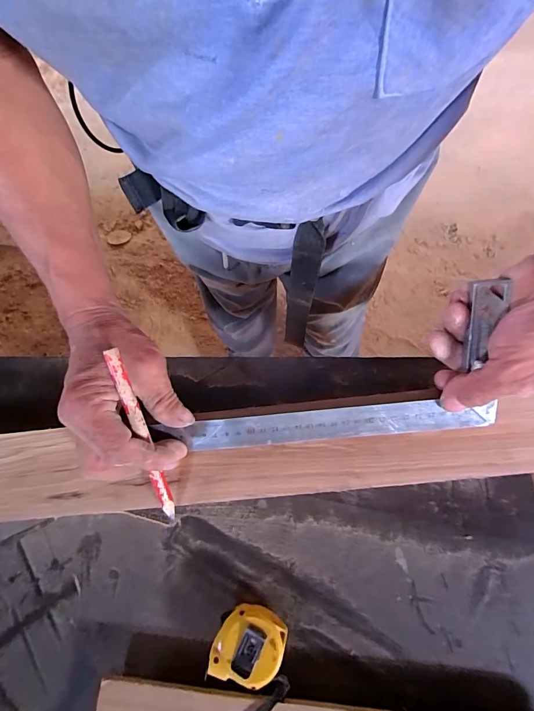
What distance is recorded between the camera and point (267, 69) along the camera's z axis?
0.605ft

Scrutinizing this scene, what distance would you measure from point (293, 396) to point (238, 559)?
0.568 feet

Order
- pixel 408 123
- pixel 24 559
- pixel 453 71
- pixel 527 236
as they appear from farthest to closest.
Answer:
pixel 527 236, pixel 24 559, pixel 408 123, pixel 453 71

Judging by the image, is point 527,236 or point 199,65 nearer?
point 199,65

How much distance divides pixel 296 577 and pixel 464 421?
0.212 metres

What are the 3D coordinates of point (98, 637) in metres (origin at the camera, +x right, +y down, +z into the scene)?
(-0.158, 0.266, 0.349)

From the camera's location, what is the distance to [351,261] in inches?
20.14

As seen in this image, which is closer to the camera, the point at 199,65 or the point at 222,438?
the point at 199,65

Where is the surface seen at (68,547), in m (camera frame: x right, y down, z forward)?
(-0.202, 0.196, 0.378)

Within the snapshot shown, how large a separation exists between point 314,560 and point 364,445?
0.432 ft

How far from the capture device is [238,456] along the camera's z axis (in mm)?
321

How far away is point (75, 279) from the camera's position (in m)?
0.299

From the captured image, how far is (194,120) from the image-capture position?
0.746 ft

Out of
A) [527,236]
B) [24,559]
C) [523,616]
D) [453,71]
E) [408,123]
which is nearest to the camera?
[453,71]

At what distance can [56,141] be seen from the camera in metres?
0.302

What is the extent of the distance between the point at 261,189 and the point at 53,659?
0.459 metres

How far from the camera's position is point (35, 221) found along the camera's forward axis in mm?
294

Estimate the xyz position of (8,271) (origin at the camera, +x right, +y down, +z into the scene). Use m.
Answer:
(-1.068, -0.349, 1.532)

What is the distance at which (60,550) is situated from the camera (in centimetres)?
37.8

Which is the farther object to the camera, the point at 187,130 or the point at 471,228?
the point at 471,228

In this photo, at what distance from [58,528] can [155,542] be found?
105 millimetres

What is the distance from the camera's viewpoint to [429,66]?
7.41 inches

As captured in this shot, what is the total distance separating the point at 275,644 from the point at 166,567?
12.4cm
